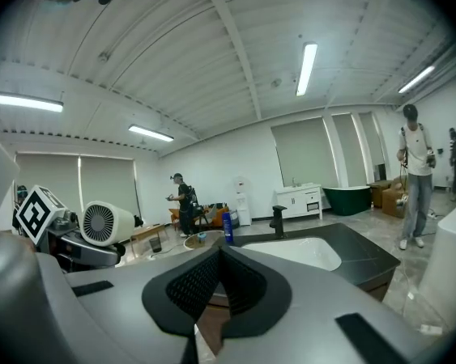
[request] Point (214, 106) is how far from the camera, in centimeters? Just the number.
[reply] 237.6
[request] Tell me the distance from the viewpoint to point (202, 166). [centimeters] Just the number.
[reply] 363.5
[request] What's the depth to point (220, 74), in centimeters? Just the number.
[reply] 156.8
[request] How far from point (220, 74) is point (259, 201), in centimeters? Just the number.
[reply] 287.7
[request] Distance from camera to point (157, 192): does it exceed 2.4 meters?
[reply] Yes.
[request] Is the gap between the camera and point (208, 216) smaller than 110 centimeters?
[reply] No.
